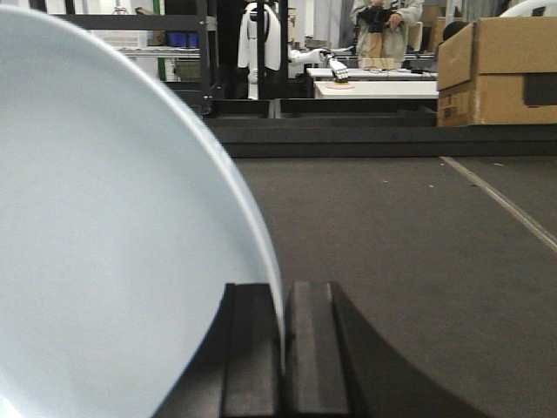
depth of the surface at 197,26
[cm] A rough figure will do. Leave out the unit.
170

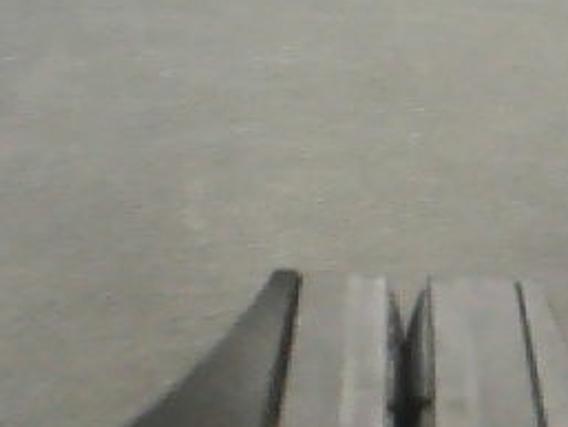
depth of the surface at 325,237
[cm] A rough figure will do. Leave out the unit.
44

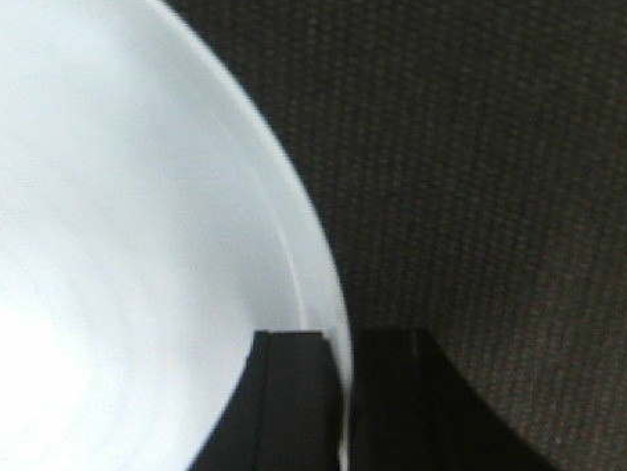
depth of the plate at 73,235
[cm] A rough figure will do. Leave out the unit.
12

